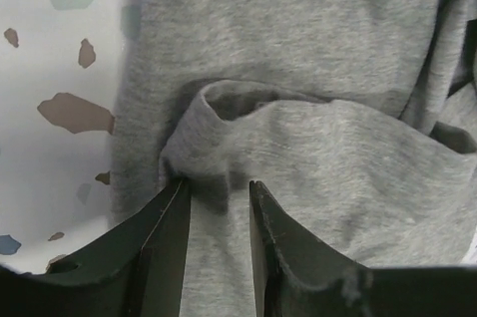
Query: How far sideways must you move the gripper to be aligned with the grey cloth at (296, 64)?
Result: 30 millimetres to the right
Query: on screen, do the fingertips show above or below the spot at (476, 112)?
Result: below
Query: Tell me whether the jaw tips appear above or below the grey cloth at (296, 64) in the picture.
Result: below
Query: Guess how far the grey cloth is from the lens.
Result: roughly 150 millimetres
